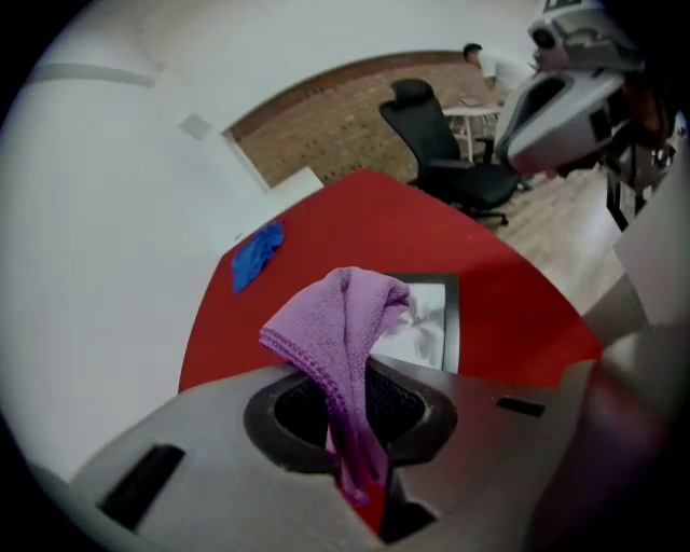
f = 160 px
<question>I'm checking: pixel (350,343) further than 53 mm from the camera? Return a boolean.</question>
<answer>True</answer>
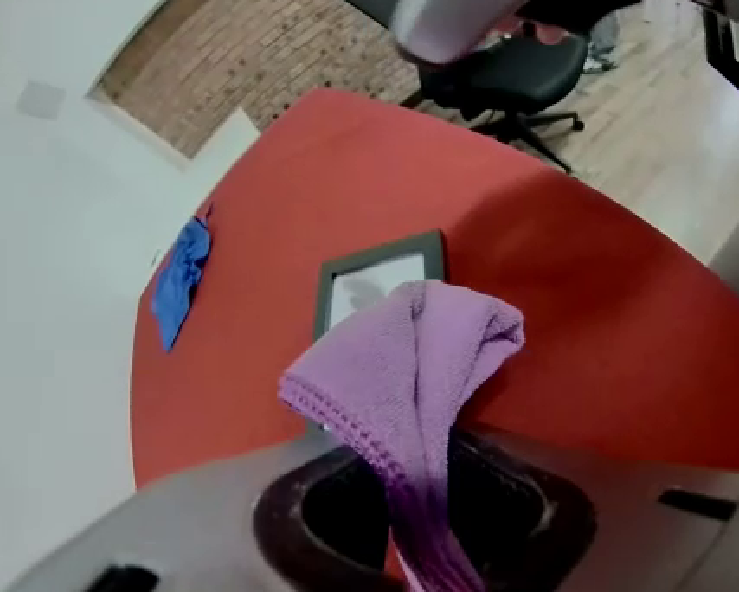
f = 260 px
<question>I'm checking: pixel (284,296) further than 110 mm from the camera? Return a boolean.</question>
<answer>True</answer>
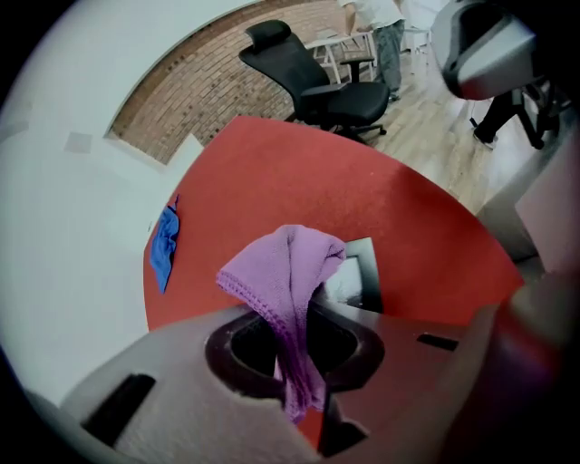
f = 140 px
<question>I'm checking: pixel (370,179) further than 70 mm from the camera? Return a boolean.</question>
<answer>True</answer>
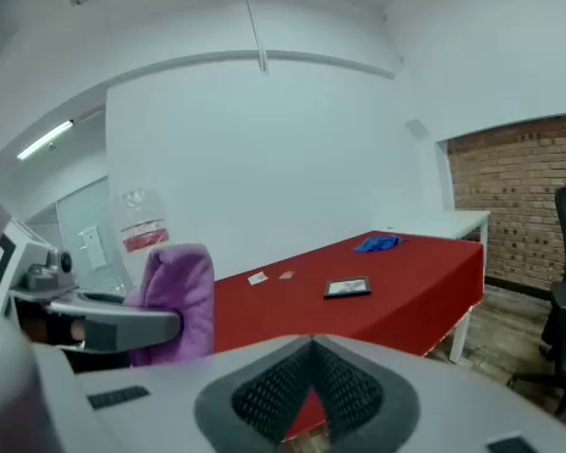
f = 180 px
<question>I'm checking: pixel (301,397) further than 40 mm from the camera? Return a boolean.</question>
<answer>True</answer>
